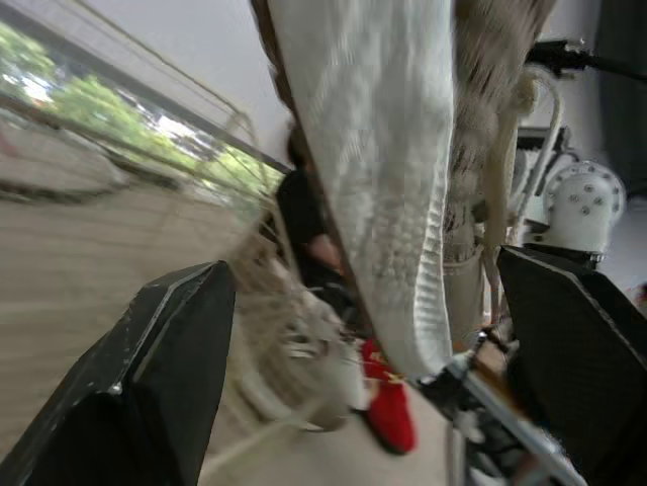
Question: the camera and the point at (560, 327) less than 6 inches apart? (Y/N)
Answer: Y

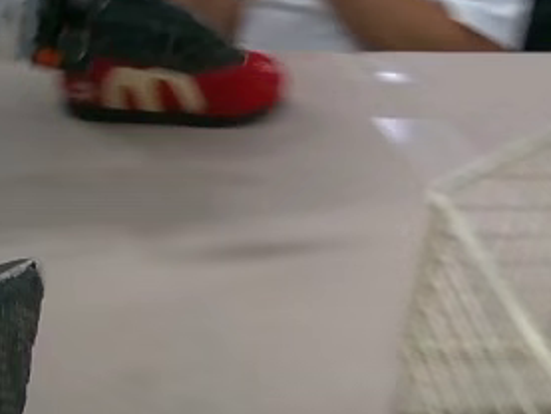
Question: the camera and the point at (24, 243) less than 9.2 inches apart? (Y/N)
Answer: N

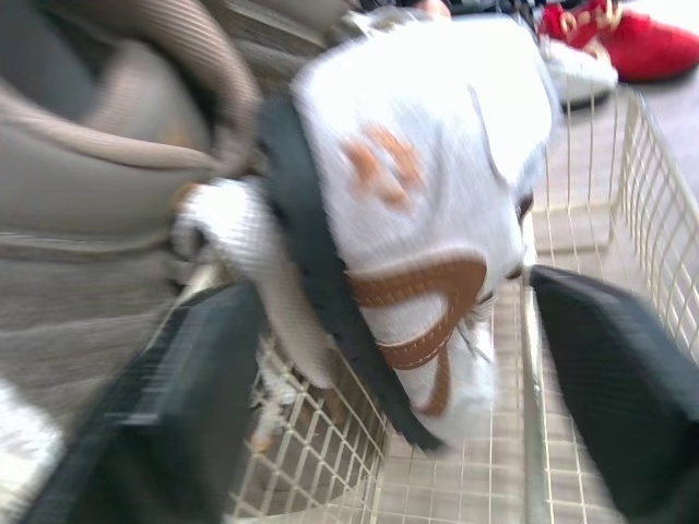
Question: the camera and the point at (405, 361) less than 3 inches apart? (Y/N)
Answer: N

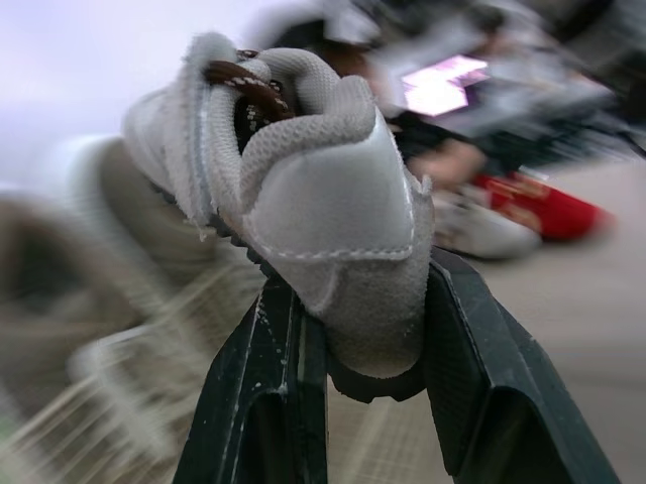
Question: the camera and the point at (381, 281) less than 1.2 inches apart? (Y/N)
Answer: N

